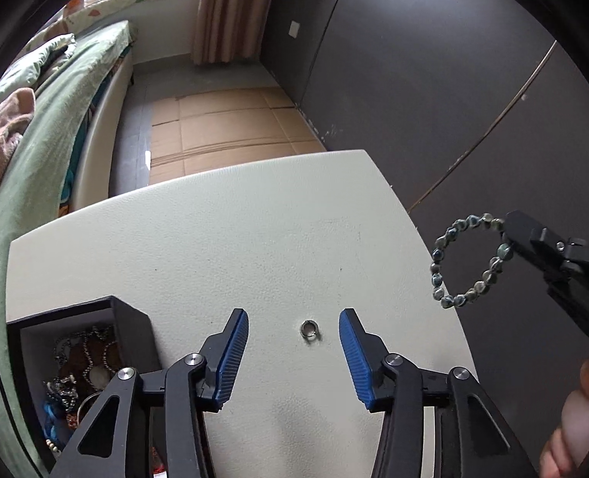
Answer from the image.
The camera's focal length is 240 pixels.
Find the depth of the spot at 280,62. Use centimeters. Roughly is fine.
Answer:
About 106 cm
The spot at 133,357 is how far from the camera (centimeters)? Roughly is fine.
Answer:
About 9 cm
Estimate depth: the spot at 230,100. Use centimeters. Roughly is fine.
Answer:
About 98 cm
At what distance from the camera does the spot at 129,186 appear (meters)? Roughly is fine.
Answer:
About 0.66 m
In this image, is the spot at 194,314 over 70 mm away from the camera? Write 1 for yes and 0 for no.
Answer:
1
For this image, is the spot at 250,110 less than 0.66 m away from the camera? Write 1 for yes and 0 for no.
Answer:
0
